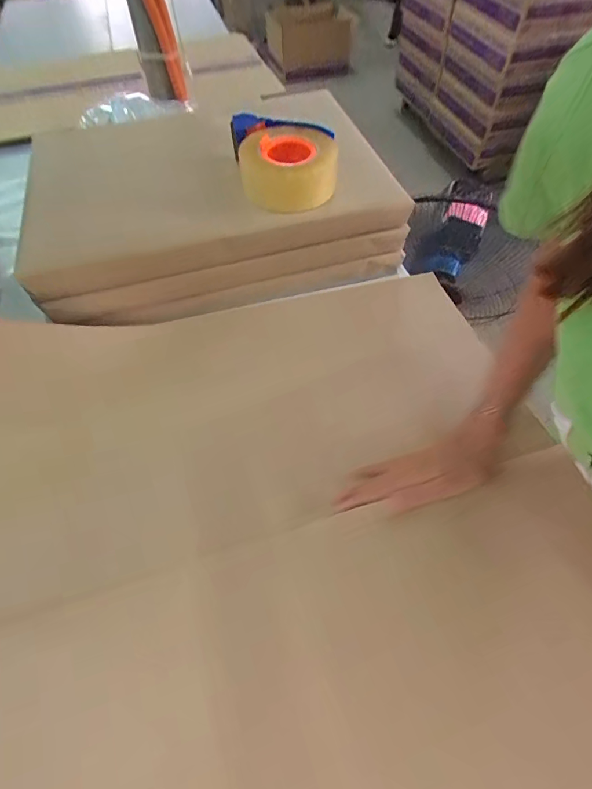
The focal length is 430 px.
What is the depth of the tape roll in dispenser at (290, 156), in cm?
60.3
